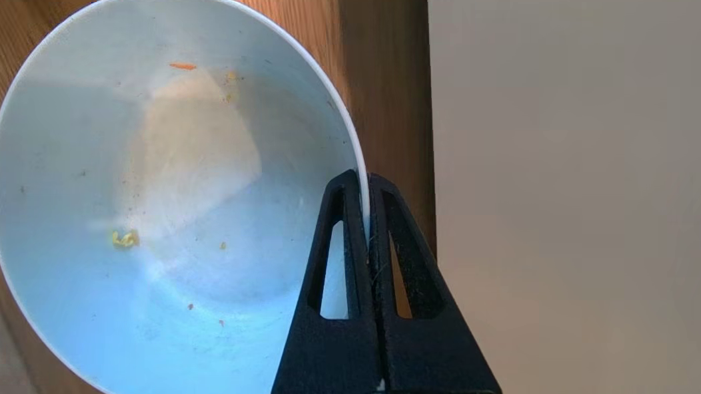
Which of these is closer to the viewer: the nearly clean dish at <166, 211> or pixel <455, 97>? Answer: the nearly clean dish at <166, 211>
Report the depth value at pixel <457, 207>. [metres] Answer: 0.46 m
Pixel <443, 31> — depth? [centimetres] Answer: 41 cm
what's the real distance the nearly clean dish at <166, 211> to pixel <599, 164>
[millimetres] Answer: 278 mm
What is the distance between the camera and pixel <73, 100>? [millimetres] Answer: 139 mm
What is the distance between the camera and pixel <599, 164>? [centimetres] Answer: 30 cm
